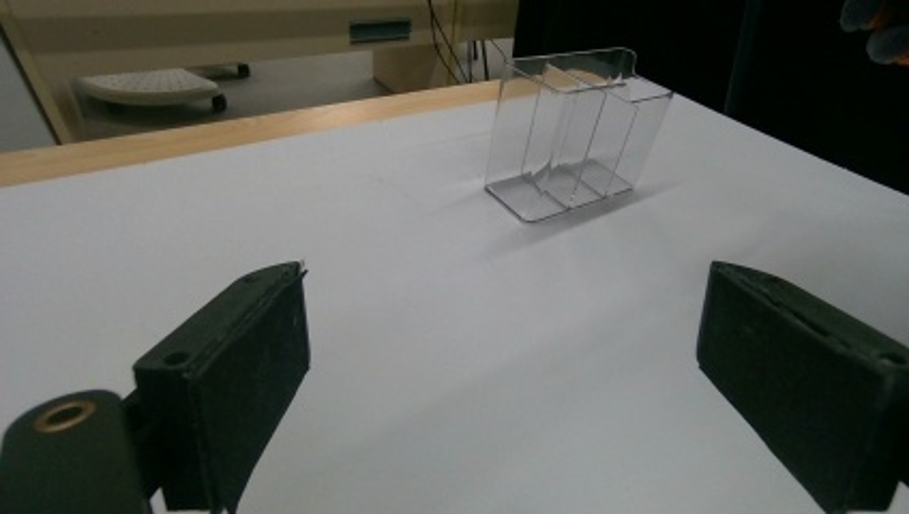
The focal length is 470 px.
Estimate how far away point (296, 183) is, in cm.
35.8
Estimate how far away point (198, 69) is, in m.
1.83
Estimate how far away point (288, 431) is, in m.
0.21
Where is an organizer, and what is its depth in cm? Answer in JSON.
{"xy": [575, 133], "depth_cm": 30.9}
